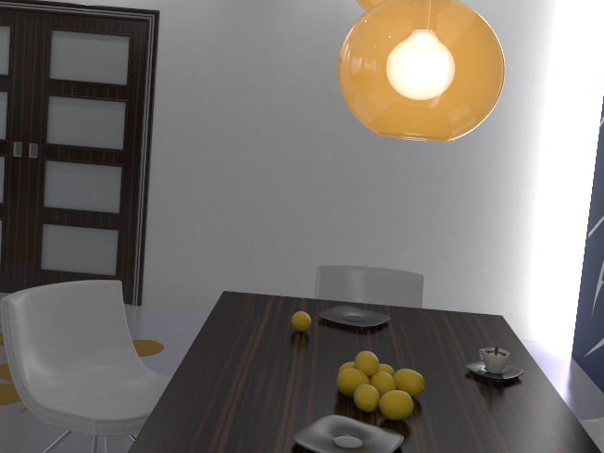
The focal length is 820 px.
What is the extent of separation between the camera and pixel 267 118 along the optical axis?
5.63 meters

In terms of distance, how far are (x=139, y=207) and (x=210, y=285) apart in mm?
739

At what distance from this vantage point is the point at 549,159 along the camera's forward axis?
5.58 metres

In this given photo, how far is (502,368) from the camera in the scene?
8.35ft

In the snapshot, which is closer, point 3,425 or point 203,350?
point 203,350

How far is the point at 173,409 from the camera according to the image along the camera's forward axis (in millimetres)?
2108

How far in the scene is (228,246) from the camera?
228 inches

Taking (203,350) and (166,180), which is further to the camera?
(166,180)

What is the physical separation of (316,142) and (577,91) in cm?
181

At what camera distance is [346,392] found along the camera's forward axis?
2255 millimetres

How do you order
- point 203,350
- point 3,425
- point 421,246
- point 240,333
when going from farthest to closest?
point 421,246
point 3,425
point 240,333
point 203,350

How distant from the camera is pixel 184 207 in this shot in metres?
5.76

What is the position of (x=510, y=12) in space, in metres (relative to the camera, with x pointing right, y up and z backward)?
(1.41, 1.44, -5.44)

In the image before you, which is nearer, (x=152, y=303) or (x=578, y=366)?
(x=578, y=366)

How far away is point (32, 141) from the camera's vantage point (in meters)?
5.75

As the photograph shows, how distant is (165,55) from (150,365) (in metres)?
2.15

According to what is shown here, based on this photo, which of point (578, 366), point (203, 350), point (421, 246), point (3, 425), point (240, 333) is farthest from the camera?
point (421, 246)

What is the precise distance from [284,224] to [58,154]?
165cm

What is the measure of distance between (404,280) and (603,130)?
210 cm

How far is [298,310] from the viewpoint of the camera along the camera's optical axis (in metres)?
3.12

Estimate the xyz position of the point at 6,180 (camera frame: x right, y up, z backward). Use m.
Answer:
(-2.07, 0.33, -5.80)

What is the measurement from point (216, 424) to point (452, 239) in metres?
3.90

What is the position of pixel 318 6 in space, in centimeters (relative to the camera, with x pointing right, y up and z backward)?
(11, 149, -549)
